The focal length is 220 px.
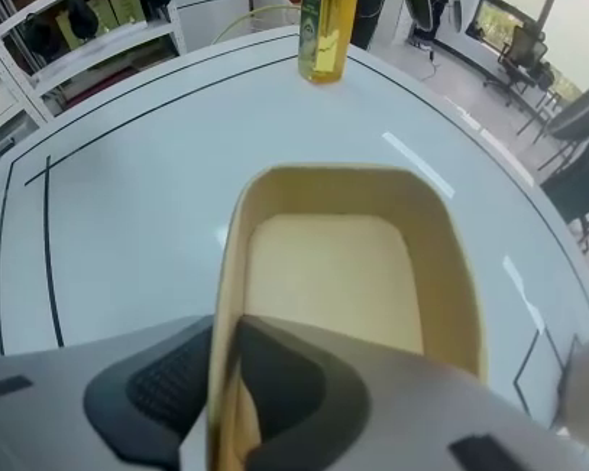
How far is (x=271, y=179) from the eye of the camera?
131 mm

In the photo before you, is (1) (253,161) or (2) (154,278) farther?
(1) (253,161)

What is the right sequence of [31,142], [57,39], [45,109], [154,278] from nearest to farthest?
[154,278], [31,142], [57,39], [45,109]

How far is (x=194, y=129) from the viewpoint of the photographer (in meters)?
0.178

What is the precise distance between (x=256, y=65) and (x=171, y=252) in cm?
26.5

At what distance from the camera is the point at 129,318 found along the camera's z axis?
0.109 meters

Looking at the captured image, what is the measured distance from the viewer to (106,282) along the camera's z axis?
0.113 m

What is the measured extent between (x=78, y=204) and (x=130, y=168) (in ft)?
0.194

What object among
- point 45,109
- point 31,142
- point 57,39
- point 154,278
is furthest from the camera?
point 45,109

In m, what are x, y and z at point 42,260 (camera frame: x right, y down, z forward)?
(-0.199, 0.029, 0.104)

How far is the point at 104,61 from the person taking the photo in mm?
956

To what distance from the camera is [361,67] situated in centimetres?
25.9

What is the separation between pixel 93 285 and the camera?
4.32 inches

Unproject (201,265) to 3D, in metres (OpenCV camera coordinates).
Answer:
(-0.058, 0.020, 0.131)

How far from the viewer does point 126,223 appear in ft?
0.433

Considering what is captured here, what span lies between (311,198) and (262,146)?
0.071 meters

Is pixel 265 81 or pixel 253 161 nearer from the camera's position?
pixel 253 161

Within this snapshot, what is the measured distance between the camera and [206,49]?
0.837 feet

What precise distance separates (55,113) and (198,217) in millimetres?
2083

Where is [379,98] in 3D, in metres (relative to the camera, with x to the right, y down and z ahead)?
(0.107, -0.152, 0.229)

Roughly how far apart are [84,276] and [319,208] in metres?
0.177

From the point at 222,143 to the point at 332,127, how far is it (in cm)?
10.5

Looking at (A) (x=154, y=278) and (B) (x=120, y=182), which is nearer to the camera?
(A) (x=154, y=278)
